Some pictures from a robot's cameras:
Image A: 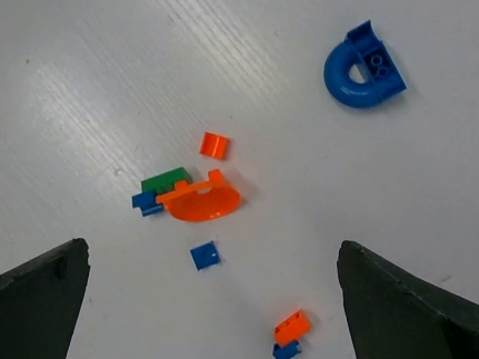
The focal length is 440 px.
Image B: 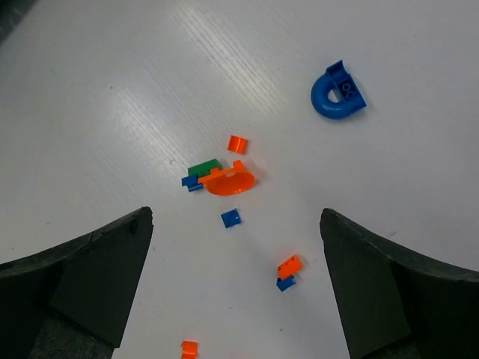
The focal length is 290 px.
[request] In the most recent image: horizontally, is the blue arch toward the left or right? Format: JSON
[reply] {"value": "right"}
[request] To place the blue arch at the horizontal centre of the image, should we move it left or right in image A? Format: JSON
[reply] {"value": "left"}
